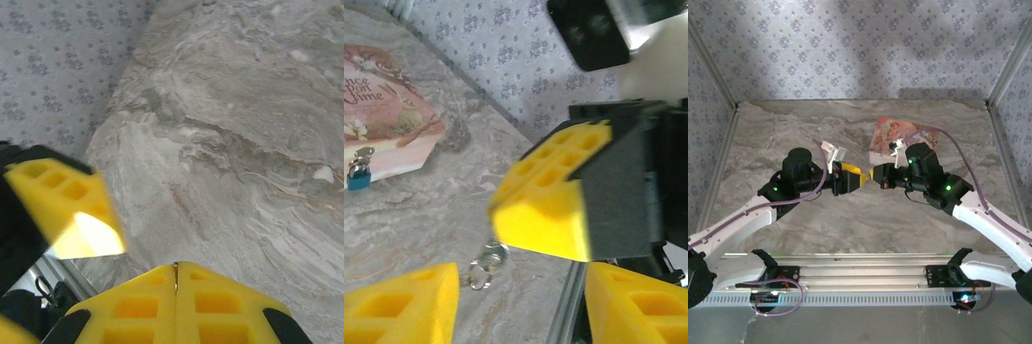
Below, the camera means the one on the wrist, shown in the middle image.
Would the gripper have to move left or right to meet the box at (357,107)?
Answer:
left
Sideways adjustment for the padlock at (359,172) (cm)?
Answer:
18.7cm to the left
